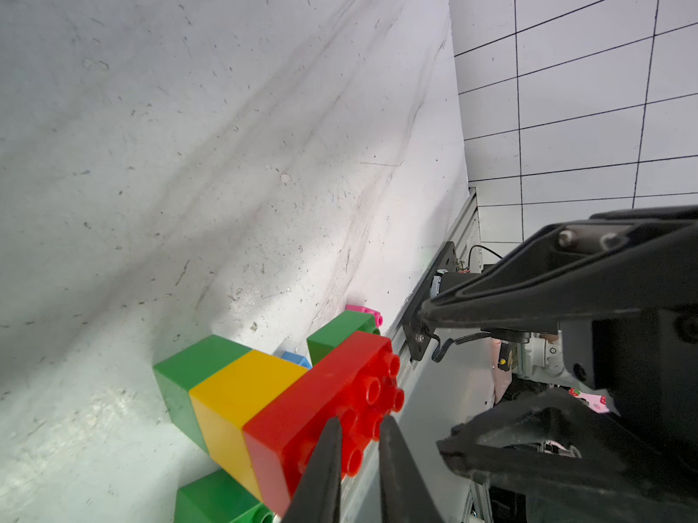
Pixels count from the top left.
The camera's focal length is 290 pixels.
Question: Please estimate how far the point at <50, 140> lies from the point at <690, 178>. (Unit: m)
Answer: approx 0.718 m

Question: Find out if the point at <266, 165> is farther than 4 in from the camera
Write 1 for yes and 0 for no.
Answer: 1

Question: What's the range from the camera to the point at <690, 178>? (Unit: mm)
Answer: Close to 448 mm.

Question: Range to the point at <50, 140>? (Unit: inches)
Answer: It's 4.3 in away.

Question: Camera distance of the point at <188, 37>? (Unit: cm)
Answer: Maybe 14.7 cm.

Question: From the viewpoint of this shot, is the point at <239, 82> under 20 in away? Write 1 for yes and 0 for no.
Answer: 1

